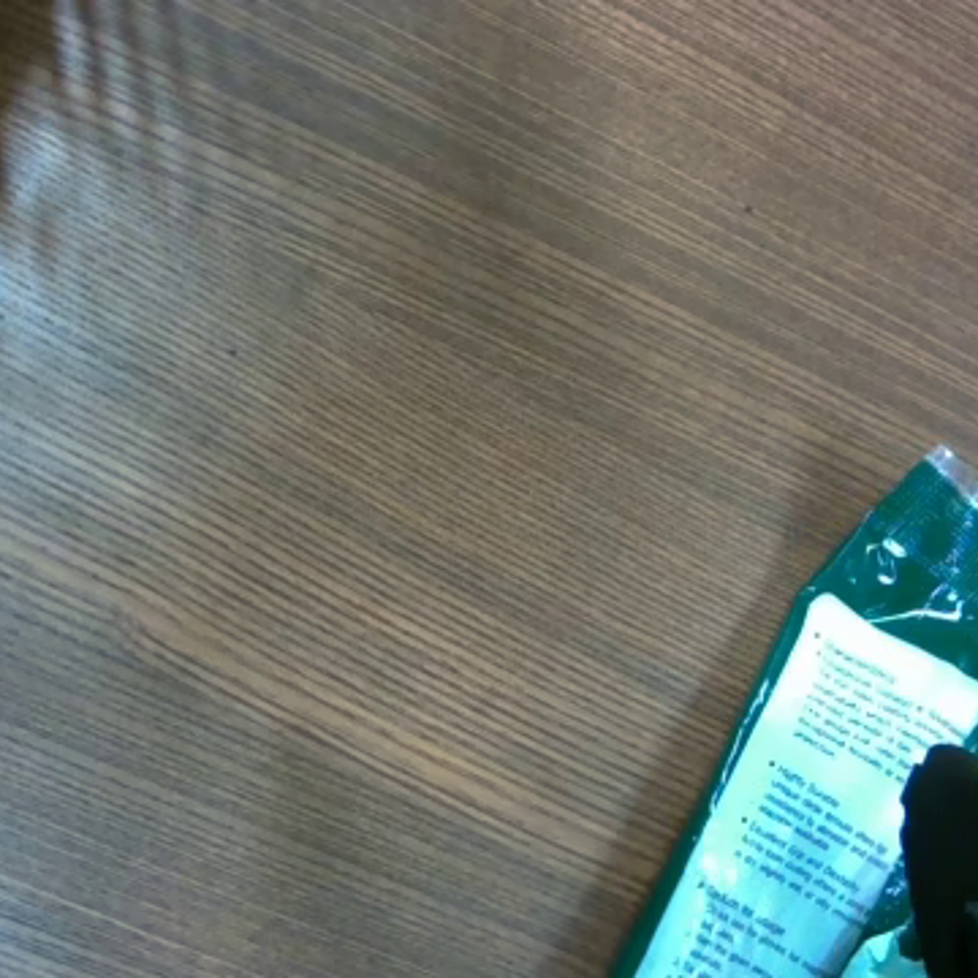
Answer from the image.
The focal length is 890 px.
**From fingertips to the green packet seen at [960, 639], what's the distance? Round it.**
19 cm

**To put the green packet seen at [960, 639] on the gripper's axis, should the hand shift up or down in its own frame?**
down

